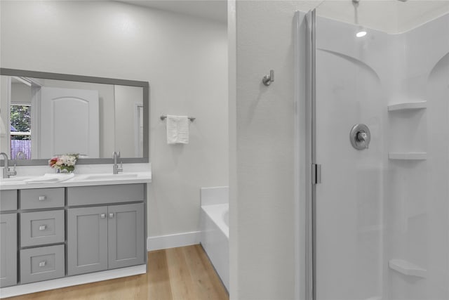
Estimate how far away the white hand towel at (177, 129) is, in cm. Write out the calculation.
Opposite edges: (177, 115), (177, 143)
Physical span ≈ 32.1 cm
Span in pixels = 143 - 115 = 28 px
Focal length ≈ 220 px
Depth = focal length * physical span / span in pixels = 220 * 32.1 / 28 = 252.2 cm
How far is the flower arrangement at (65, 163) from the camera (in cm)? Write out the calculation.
Opposite edges: (48, 163), (76, 163)
Physical span ≈ 27.4 cm
Span in pixels = 76 - 48 = 28 px
Depth = focal length * physical span / span in pixels = 220 * 27.4 / 28 = 215.3 cm
